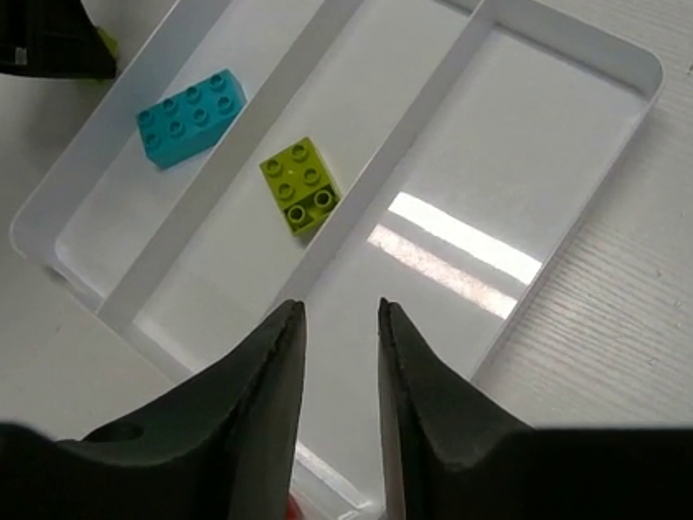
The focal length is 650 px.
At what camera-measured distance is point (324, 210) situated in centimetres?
34.5

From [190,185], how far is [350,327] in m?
0.116

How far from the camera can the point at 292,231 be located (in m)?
0.343

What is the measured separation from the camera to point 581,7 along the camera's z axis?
35.1 centimetres

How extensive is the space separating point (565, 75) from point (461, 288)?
0.129 metres

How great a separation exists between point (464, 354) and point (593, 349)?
0.062 meters

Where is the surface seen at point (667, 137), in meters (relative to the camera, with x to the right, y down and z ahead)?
(0.164, -0.062, 0.321)

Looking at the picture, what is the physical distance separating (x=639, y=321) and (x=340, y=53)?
0.732 feet

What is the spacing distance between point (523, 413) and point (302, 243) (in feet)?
0.480

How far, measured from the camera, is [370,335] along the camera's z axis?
33.7cm

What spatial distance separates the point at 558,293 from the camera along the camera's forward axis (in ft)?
1.042

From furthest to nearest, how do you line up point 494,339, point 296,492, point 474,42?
point 474,42, point 296,492, point 494,339

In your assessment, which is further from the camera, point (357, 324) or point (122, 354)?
point (122, 354)

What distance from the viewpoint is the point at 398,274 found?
341 millimetres

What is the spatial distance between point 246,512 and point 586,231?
271mm

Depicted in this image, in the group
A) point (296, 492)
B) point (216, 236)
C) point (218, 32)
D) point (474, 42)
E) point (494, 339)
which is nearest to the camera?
point (494, 339)

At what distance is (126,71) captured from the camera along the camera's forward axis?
0.379m

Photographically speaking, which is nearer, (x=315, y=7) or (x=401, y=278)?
(x=401, y=278)

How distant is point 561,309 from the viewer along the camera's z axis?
31.5 cm

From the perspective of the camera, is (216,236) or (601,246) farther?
(216,236)

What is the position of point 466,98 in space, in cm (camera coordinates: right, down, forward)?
(6.6, -9.0, 35.4)

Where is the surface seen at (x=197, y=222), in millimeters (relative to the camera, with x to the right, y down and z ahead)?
(-86, -22, 377)

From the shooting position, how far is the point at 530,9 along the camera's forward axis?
328 mm
